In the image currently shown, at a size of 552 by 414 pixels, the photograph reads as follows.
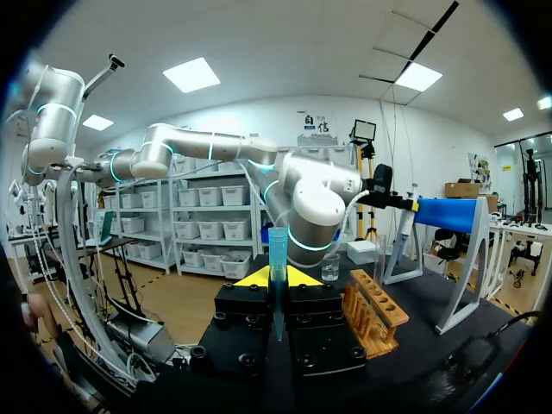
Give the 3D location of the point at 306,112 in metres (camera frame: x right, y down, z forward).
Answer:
(0.406, -1.345, 2.516)

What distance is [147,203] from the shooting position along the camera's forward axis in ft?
7.069

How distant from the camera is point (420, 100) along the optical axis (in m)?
2.080

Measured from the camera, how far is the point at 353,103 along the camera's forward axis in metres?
2.457

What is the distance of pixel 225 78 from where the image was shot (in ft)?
6.447

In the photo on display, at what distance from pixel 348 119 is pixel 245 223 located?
2.142 metres

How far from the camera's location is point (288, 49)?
148.4cm

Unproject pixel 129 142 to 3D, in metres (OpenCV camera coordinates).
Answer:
(-3.249, -1.266, 2.791)

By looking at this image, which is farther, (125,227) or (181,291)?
(125,227)

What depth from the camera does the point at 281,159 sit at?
2.003m

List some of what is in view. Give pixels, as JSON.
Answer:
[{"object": "test tube", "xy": [279, 254]}]

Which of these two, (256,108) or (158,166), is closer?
(158,166)

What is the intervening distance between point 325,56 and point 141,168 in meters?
2.160

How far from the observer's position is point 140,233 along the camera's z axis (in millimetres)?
2372

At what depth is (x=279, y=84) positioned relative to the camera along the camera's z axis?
222.7 centimetres

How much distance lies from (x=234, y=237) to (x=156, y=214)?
174.1 cm

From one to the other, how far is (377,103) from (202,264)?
3680 millimetres

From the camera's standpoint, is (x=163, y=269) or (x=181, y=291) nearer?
(x=181, y=291)
